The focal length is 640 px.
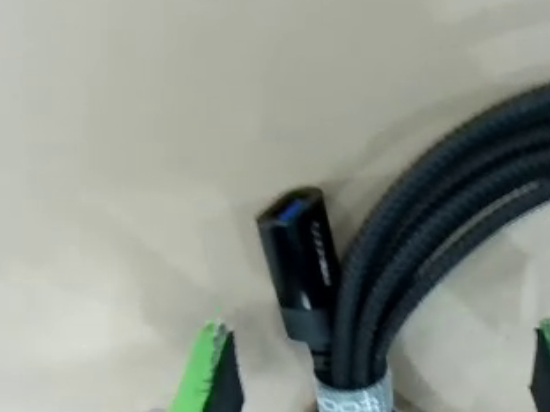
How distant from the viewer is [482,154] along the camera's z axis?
0.12 metres

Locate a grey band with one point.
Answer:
(351, 405)

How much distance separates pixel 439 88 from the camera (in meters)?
0.13

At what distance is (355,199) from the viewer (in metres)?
0.14

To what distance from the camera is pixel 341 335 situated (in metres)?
0.13

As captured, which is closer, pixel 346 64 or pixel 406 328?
pixel 346 64

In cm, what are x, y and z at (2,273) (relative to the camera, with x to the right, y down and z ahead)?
(-7.0, 1.7, 15.4)

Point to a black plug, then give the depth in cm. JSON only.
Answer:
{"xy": [297, 247], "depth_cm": 12.9}

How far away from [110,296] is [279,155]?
57mm

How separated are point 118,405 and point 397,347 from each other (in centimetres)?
7.9

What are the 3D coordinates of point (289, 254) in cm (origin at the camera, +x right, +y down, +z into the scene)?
(0.3, 1.0, 13.0)

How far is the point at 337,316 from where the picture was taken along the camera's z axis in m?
0.13

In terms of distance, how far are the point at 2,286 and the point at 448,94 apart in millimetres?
119

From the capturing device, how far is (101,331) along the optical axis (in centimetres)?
15.9

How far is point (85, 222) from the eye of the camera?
0.15 metres

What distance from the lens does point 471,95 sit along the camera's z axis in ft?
0.41

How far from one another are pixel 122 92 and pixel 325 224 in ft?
0.17

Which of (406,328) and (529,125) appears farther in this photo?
(406,328)
